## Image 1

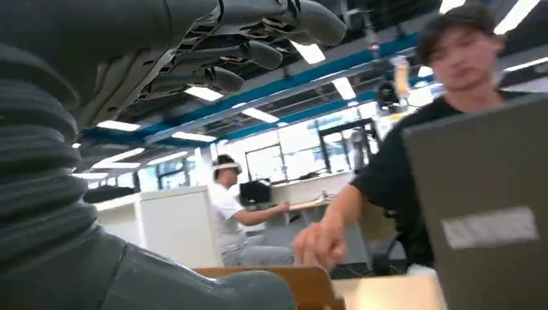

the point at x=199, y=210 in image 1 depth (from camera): 604 millimeters
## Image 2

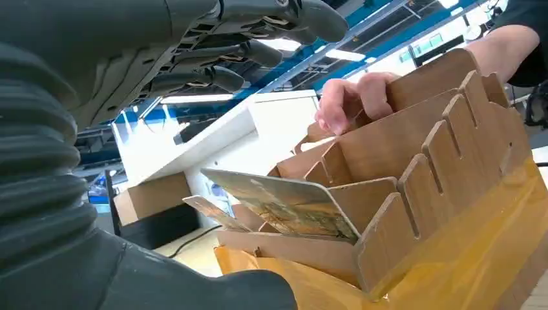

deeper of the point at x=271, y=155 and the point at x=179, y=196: The point at x=179, y=196
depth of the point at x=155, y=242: 932 millimeters
